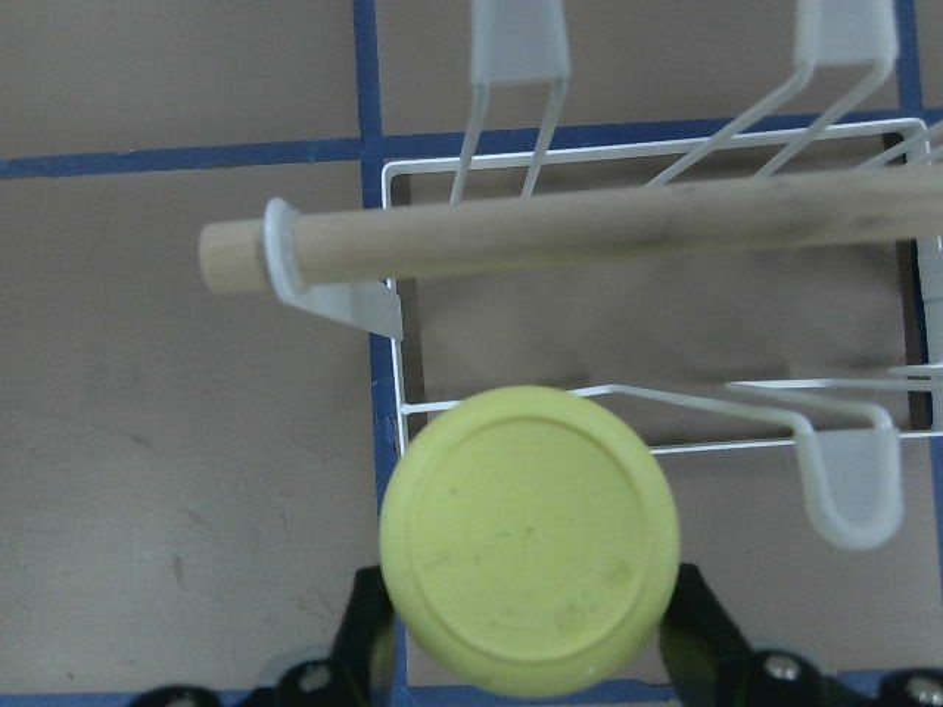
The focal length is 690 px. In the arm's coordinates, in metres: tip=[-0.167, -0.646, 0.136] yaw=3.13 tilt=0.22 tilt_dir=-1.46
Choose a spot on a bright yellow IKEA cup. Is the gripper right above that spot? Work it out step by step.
Bright yellow IKEA cup: at (528, 519)
Going straight down, the gripper lands at: (524, 600)
Gap right in the picture ≈ 0.001 m
Gap up in the picture ≈ 0.022 m
Picture right, in the arm's axes = (cos(yaw), sin(yaw)) = (cos(3.13), sin(3.13)) = (-1.000, 0.012)
Picture up, in the arm's axes = (-sin(yaw), cos(yaw)) = (-0.012, -1.000)
Move = gap right × picture right + gap up × picture up = 0.001 × (-1.000, 0.012) + 0.022 × (-0.012, -1.000) = (-0.001, -0.022) m
Goal = tip + move = (-0.167, -0.646) + (-0.001, -0.022) = (-0.168, -0.668) m
Distance to move = √((-0.001)² + (-0.022)²) = 0.022 m
Lined up (within 0.02 m)? 0.022 ≥ 0.02, so no
